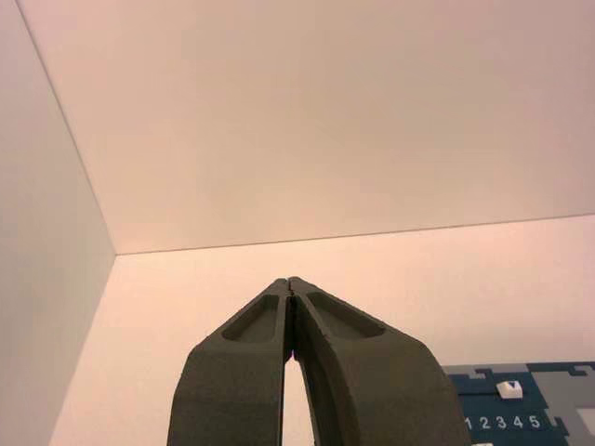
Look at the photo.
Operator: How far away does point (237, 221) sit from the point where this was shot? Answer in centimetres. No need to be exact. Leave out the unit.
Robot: 65
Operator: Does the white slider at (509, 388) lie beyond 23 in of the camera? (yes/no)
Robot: No
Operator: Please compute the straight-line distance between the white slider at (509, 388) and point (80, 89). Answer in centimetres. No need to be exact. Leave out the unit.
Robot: 60
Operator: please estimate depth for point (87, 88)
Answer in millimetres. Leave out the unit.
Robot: 505
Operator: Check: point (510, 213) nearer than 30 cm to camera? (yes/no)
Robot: No
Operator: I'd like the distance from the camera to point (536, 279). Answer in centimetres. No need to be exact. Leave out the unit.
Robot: 59
